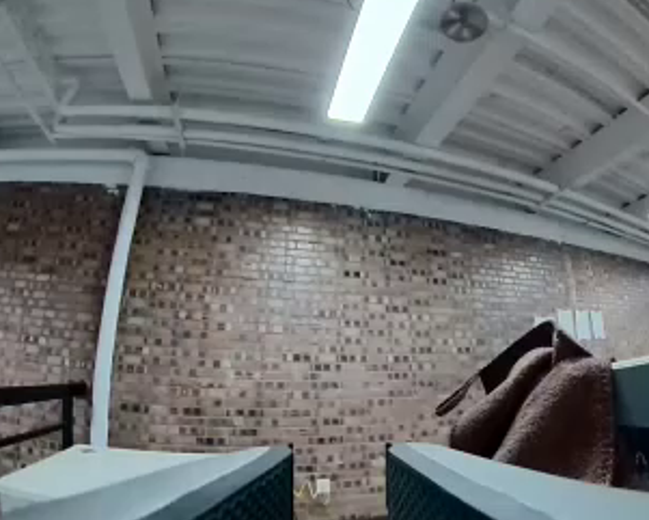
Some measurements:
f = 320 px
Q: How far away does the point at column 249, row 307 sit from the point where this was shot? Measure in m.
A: 2.10 metres
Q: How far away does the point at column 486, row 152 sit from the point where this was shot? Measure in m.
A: 2.69 metres
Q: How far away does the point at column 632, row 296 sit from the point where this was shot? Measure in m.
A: 3.05 metres
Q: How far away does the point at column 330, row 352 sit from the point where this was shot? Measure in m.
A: 2.12 metres
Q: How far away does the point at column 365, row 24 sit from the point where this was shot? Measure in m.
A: 1.12 metres
